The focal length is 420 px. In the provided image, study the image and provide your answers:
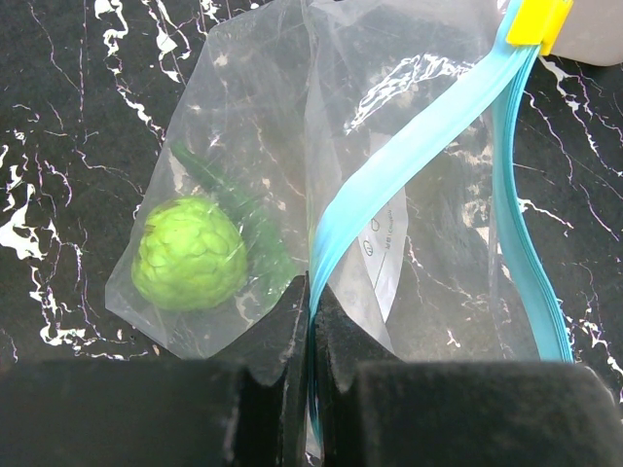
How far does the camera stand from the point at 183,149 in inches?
12.87

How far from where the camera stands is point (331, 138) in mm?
320

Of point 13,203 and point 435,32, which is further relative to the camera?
point 435,32

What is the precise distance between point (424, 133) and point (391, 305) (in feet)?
0.730

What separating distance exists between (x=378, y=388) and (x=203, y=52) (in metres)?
0.357

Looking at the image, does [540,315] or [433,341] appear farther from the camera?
[433,341]

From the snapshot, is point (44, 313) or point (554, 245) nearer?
point (44, 313)

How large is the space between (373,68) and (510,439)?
34.1 centimetres

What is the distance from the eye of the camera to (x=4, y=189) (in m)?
0.316

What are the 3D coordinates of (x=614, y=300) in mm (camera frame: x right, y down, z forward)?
(237, 52, 322)

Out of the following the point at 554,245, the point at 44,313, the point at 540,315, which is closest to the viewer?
the point at 540,315

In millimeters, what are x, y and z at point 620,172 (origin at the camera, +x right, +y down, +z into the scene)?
(255, -50, 340)

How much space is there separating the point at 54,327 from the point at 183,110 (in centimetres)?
18.7

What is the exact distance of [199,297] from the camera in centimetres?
30.3

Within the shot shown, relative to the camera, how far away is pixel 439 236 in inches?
12.77

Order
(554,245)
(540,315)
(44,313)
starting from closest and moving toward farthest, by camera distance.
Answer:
(540,315)
(44,313)
(554,245)

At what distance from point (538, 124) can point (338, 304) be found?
310 mm

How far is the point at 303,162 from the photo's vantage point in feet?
1.070

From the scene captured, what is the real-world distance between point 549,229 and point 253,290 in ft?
0.776

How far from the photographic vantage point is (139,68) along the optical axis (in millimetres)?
336

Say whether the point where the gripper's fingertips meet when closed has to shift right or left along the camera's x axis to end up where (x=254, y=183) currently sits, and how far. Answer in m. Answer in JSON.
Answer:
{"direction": "left", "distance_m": 0.044}

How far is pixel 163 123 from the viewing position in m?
0.330

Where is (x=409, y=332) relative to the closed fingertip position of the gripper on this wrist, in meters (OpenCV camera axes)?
(0.072, 0.053, 0.162)

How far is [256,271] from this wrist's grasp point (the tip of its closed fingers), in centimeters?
16.8

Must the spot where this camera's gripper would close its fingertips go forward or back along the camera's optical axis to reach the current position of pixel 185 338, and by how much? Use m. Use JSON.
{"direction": "forward", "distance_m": 0.155}

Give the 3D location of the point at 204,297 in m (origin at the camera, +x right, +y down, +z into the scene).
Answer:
(-0.076, 0.046, 0.304)

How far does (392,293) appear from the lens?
0.315m
